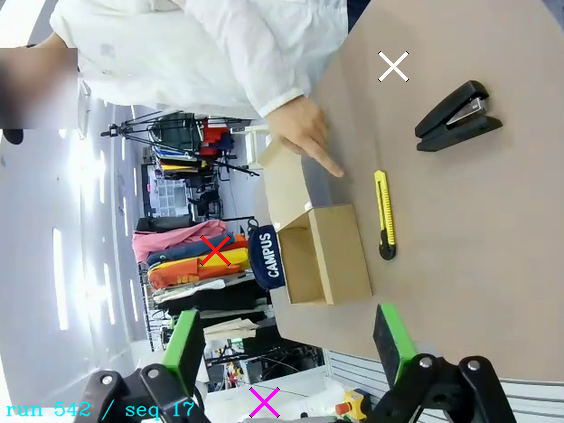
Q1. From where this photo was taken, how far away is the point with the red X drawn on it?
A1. ~2174 millimetres

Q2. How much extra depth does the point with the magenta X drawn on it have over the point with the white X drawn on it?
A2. ~1439 millimetres

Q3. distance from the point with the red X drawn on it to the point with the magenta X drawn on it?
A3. ~1073 millimetres

